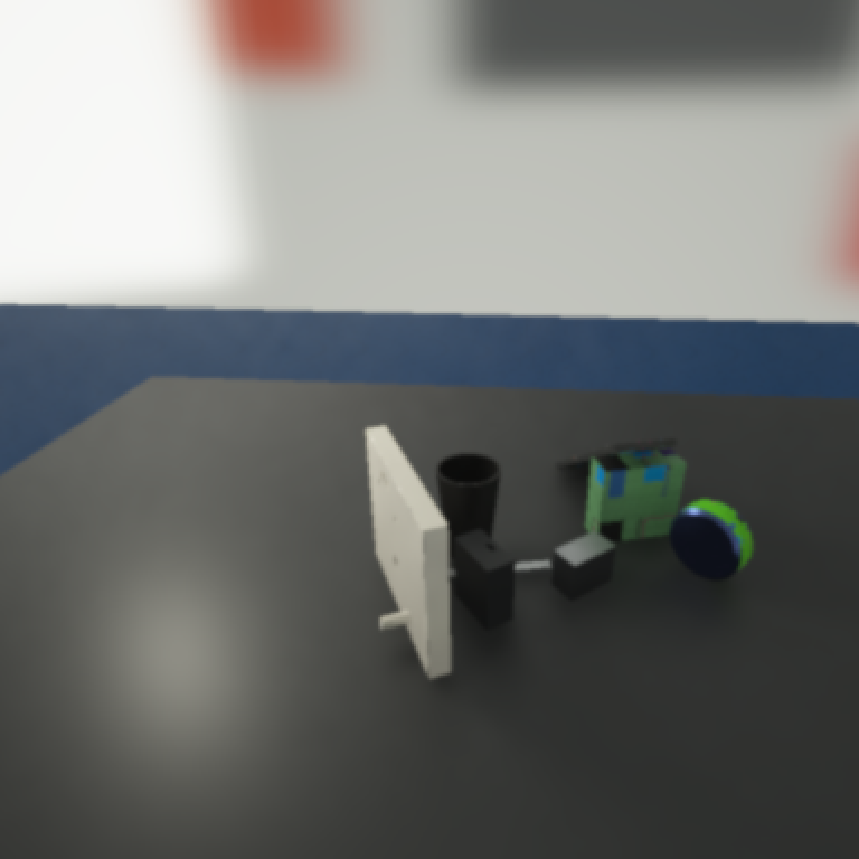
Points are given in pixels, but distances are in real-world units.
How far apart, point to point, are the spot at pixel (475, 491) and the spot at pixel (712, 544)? 264 mm
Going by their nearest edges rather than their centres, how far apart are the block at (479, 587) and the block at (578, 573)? 67 mm
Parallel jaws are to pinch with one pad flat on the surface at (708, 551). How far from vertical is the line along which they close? 90°
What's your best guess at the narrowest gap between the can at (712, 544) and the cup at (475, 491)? 201 mm
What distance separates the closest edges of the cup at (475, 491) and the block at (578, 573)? 81 mm
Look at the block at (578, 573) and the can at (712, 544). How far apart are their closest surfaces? 78 mm
